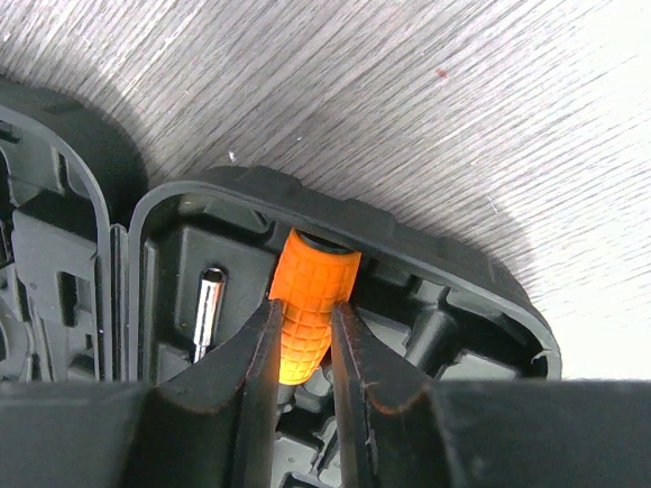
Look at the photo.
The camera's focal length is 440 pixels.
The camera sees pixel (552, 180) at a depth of 5.3 inches.
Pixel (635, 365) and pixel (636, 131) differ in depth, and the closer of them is pixel (636, 131).
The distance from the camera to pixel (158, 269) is 5.9 inches.
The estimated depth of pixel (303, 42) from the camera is 5.2 inches.
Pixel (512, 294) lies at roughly 4.9 inches from the camera.
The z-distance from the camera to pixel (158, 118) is 6.1 inches.
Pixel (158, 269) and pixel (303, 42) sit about 3.5 inches from each other.
